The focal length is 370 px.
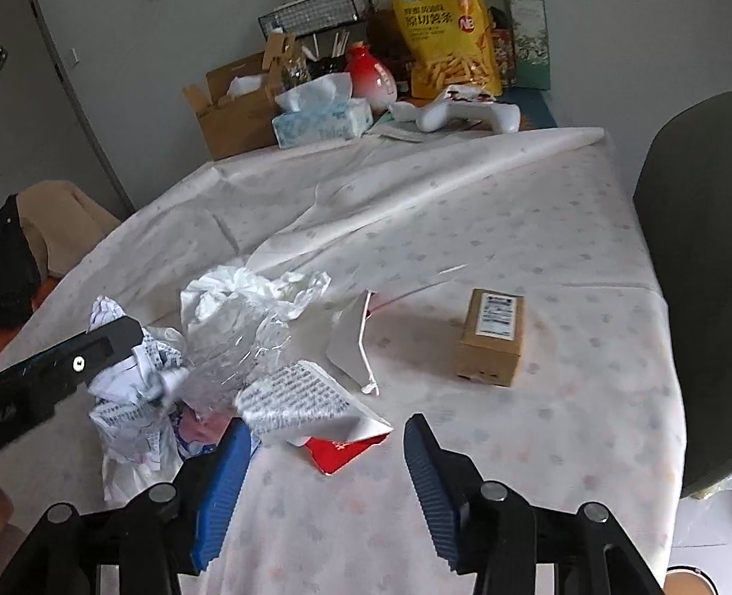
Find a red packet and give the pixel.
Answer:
[343,450]

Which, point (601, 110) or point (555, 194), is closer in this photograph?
point (555, 194)

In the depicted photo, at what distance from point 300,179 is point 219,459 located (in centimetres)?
40.5

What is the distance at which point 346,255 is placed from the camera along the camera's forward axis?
294mm

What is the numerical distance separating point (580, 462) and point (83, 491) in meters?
0.294

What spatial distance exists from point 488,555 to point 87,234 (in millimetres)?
749

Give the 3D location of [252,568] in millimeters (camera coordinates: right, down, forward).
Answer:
(-49, 123, 128)

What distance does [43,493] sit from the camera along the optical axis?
0.528ft

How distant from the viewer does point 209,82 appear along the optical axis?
587mm

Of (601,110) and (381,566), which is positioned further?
(601,110)

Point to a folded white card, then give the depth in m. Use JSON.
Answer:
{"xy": [349, 337], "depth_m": 0.204}

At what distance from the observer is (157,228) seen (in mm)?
445

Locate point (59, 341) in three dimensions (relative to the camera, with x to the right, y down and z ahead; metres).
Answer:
(-0.336, 0.041, 0.299)

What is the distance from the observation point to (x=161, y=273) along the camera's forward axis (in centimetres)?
33.9

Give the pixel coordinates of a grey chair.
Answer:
(719, 277)

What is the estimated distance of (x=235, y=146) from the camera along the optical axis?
601 millimetres

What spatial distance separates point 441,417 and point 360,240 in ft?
0.575

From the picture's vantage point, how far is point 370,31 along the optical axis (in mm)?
727

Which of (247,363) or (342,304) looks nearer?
(247,363)

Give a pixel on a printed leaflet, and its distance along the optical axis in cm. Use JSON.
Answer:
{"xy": [302, 397], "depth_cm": 12.9}

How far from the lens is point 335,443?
166mm
